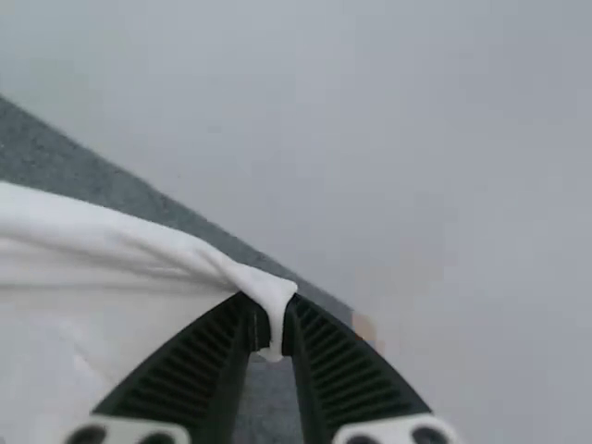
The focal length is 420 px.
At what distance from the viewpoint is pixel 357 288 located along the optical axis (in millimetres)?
592

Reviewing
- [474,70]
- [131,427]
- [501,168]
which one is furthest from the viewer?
[501,168]

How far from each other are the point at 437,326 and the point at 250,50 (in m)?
0.407

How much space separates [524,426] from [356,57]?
0.475 m

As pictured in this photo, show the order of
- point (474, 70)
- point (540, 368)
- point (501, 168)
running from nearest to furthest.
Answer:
point (474, 70) → point (501, 168) → point (540, 368)

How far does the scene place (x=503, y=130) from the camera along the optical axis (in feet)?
1.294

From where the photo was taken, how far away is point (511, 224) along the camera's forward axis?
46.3 centimetres

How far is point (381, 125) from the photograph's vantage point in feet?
1.359

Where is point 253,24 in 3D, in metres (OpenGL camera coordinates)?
(-0.045, 0.176, -0.372)

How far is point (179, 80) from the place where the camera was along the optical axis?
1.391 feet

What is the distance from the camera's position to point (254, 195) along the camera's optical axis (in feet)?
1.664

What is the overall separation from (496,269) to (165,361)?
1.556 ft

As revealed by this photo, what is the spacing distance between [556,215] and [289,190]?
0.290 m

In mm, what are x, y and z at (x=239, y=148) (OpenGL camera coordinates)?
(-73, 83, -465)

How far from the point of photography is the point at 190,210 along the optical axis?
1.761ft

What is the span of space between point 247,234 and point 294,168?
0.133 meters

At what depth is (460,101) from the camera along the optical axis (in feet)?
1.252

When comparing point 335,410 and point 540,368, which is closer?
point 335,410

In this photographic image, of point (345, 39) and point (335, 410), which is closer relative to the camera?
point (335, 410)

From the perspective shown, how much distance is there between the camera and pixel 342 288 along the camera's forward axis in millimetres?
597

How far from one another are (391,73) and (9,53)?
388 mm

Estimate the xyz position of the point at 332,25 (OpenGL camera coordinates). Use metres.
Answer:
(0.024, 0.168, -0.358)

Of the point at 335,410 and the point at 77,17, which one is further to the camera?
the point at 77,17
